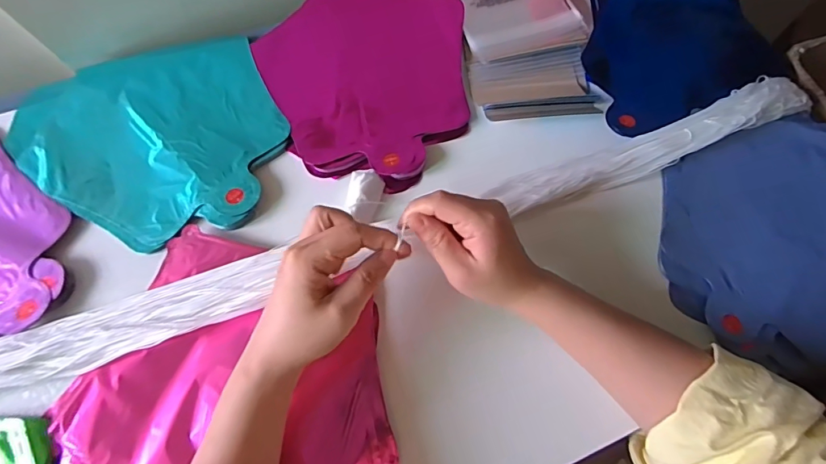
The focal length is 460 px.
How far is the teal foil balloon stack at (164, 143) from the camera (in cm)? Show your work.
Edges: (24, 174), (275, 102)
Actual span ≈ 24.6 cm
Span in the image = sqrt((275 - 24)^2 + (174 - 102)^2) = 261 px
Depth = focal length * actual span / span in the image = 460 * 24.6 / 261 = 43.4 cm
